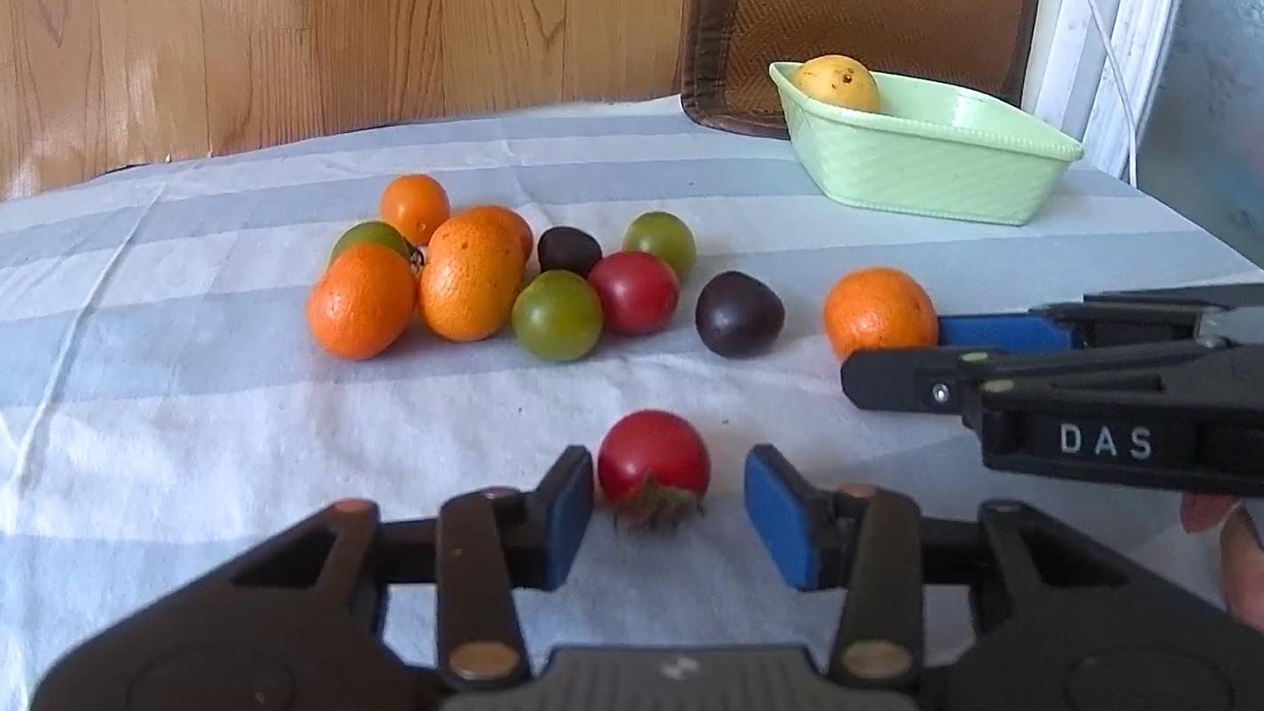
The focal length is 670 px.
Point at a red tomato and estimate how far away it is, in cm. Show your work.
Location: (635, 286)
Opposite edges: (622, 251), (652, 331)
Size in pixels = √((652 - 622)² + (331 - 251)²) = 85 px
Real size ≈ 2.9 cm
Depth = focal length × real size / size in pixels = 670 × 2.9 / 85 = 22.9 cm
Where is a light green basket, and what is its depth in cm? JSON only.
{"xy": [942, 150], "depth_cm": 31.7}
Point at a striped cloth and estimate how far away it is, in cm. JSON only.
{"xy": [150, 411], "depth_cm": 16.5}
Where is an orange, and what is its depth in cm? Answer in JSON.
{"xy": [873, 307], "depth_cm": 20.4}
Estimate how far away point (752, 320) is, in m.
0.21
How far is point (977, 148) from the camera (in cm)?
31.5
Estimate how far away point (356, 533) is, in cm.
8.3
